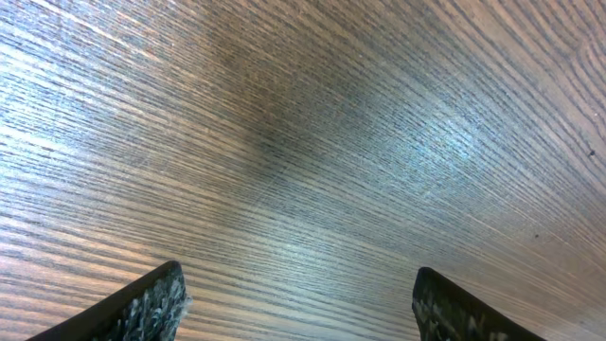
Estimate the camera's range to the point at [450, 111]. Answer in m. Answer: about 0.11 m
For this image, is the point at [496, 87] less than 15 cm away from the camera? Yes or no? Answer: yes
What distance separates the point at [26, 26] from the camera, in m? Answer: about 0.07 m
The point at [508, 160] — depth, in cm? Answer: about 13 cm
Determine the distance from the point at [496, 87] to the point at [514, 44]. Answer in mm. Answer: about 15 mm
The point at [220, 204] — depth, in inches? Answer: about 4 in
